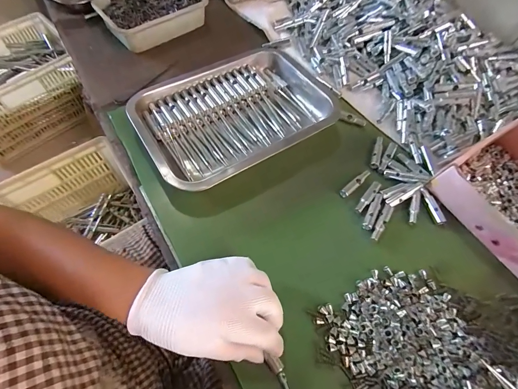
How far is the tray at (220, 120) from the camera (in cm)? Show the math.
Edges: (158, 170), (326, 85)
Actual span: about 27.1 cm
Span in pixels = sqrt((326 - 158)^2 + (170 - 85)^2) = 188 px
Focal length: about 280 px
Distance = focal length * actual span / span in pixels = 280 * 27.1 / 188 = 40.4 cm
